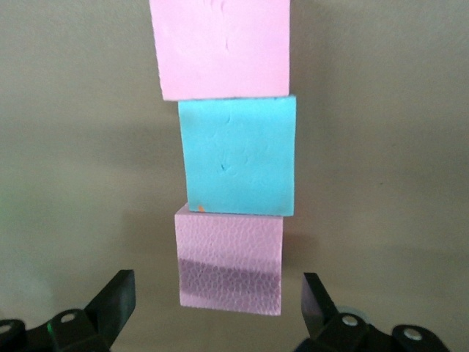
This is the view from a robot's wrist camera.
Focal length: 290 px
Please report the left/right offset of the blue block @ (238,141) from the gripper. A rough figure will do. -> right 1 cm
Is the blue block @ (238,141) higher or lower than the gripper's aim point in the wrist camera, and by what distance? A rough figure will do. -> up 8 cm
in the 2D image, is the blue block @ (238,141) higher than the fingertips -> yes
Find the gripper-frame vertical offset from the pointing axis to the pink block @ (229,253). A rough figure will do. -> up 2 cm
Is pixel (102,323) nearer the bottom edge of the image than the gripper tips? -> yes
